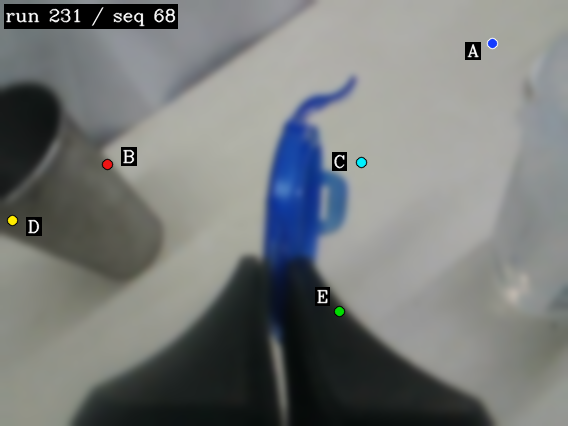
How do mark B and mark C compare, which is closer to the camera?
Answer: Mark B
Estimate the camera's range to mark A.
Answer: 37.4 cm
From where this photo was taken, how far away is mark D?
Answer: 23.9 cm
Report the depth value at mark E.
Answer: 8.8 cm
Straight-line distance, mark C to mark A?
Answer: 15.5 cm
